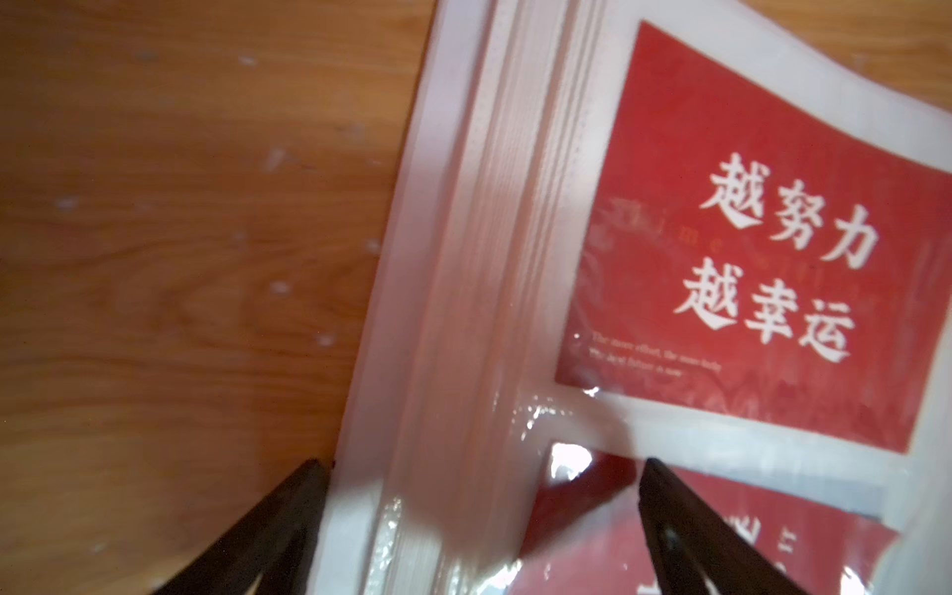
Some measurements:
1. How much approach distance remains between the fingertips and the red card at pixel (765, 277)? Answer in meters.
0.034 m
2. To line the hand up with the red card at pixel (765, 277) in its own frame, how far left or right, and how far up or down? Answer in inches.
Right 3.6 in; up 1.7 in
